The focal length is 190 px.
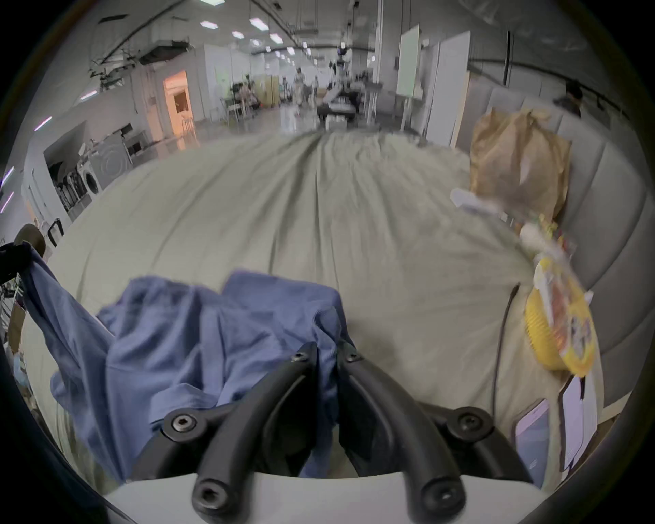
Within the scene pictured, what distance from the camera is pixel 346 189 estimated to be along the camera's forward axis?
329 millimetres

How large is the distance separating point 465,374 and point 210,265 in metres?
0.31

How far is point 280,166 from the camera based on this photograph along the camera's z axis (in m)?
0.40

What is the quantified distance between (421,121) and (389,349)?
3.74 metres

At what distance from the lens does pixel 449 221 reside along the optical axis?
28.1 cm

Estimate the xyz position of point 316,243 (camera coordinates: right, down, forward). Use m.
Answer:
(-0.015, -0.024, 0.243)

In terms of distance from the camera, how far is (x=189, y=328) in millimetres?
148

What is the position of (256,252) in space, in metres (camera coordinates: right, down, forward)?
(-0.088, -0.013, 0.231)

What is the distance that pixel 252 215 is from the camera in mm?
279

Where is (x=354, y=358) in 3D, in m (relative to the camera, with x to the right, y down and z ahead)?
(0.012, 0.044, 0.082)

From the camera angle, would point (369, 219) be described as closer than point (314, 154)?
Yes

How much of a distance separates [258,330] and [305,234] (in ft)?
0.46

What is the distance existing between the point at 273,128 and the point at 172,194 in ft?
11.69

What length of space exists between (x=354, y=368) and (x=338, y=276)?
0.14 metres

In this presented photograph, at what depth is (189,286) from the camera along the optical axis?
0.582 ft

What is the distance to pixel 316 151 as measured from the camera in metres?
0.47

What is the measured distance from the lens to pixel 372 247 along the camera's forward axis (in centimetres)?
24.0

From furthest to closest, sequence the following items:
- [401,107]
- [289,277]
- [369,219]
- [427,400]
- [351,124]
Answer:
[401,107] → [351,124] → [369,219] → [289,277] → [427,400]

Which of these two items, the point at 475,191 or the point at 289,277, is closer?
the point at 289,277

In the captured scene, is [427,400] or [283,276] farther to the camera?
[283,276]

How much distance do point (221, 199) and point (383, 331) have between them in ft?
1.11

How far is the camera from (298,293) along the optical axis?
16.9 cm

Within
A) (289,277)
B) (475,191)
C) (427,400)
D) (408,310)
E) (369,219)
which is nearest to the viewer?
(427,400)
